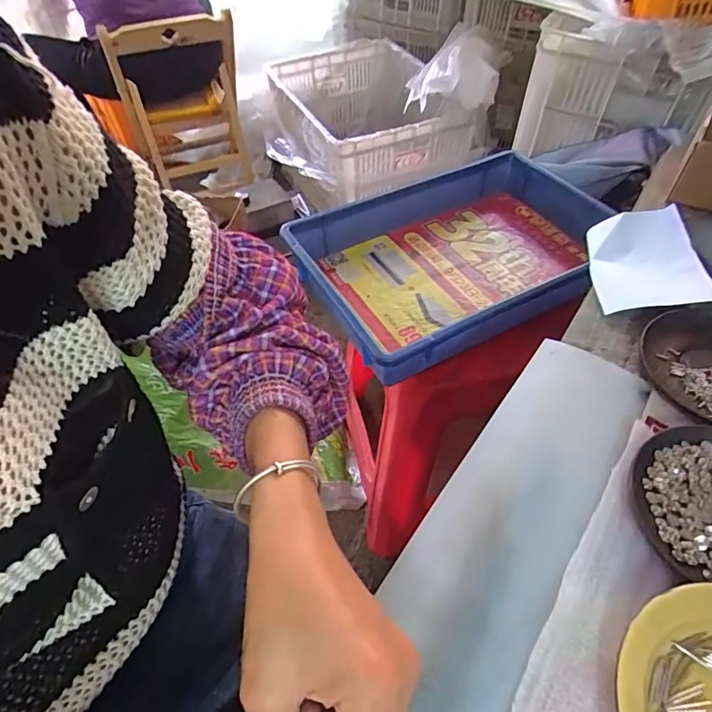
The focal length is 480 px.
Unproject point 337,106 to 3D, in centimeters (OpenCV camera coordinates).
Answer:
(-6.9, -91.7, 175.4)

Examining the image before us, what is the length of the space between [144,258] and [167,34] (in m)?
1.271

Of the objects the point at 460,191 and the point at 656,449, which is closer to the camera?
the point at 656,449

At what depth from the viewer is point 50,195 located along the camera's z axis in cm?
19.2

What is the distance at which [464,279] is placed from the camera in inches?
27.64

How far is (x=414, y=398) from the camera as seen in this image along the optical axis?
0.618 m

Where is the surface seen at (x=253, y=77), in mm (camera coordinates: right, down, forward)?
(-345, -939, 1611)

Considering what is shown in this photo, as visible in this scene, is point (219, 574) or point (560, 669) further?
point (219, 574)

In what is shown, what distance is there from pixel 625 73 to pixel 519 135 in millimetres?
411

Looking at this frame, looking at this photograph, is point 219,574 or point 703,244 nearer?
point 219,574

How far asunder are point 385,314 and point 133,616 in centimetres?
45.4

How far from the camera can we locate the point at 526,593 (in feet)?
0.934

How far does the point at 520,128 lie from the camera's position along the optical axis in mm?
1352

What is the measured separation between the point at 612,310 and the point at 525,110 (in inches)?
42.96

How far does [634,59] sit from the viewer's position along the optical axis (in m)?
0.933

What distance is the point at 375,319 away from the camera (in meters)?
0.654

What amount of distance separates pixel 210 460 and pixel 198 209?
2.006ft

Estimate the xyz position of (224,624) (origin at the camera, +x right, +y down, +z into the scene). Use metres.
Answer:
(-0.100, 0.203, 0.362)

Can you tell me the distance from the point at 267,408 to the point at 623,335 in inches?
12.78

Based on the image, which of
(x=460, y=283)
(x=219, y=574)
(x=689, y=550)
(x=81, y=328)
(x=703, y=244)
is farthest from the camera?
(x=460, y=283)

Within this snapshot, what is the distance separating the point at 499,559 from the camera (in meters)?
0.298

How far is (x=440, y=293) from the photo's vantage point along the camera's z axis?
0.685 metres

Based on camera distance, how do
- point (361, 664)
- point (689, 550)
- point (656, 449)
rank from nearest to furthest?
point (361, 664)
point (689, 550)
point (656, 449)
